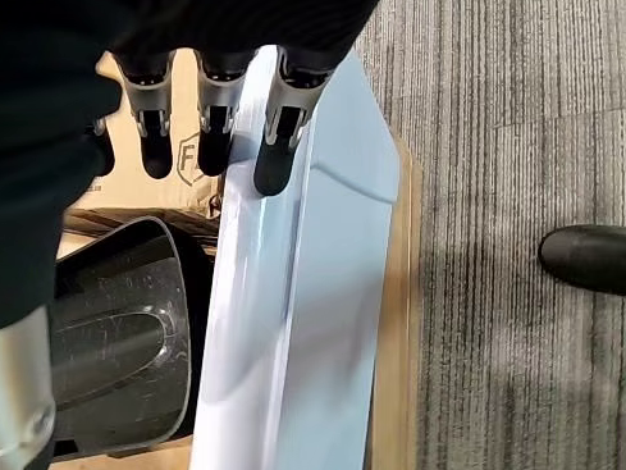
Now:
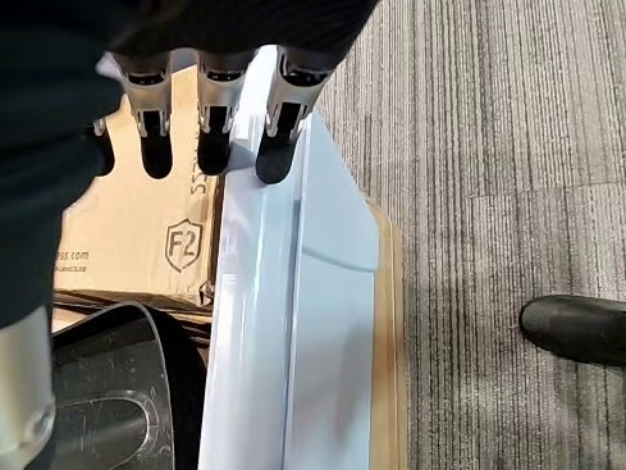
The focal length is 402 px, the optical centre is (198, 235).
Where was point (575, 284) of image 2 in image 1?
[598, 213]
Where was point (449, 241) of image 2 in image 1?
[471, 174]
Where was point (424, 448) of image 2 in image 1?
[434, 379]
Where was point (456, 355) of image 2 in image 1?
[471, 289]
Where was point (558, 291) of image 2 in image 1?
[581, 221]
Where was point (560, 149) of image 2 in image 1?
[591, 72]
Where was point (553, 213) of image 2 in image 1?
[581, 140]
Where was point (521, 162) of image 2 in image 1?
[550, 87]
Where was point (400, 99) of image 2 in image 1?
[424, 25]
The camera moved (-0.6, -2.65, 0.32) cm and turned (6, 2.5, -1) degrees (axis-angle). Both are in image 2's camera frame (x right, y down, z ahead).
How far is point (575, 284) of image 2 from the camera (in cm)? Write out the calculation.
Match in image 1: (598, 213)
Lens distortion: small
With the camera's turn undone = (598, 213) rotated by (-6, -2.5, 1) degrees = (565, 262)
Disparity in y = 262 - 284 = -22 px
Pixels from centre = 262 - 235 = 27 px
Depth = (focal length * move down - pixels from centre * move ahead) / disparity = (402 * (-2.65) - 27 * 0.32) / (-22) = (-1065.3 - 8.64) / (-22) = -1073.94 / (-22) = 48.8 cm
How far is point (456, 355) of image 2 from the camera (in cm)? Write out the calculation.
Match in image 1: (471, 289)
Lens distortion: small
With the camera's turn undone = (471, 289) rotated by (-6, -2.5, 1) degrees = (450, 335)
Disparity in y = 335 - 355 = -20 px
Pixels from centre = 335 - 235 = 100 px
Depth = (focal length * move down - pixels from centre * move ahead) / disparity = (402 * (-2.65) - 100 * 0.32) / (-20) = (-1065.3 - 32) / (-20) = -1097.3 / (-20) = 54.9 cm
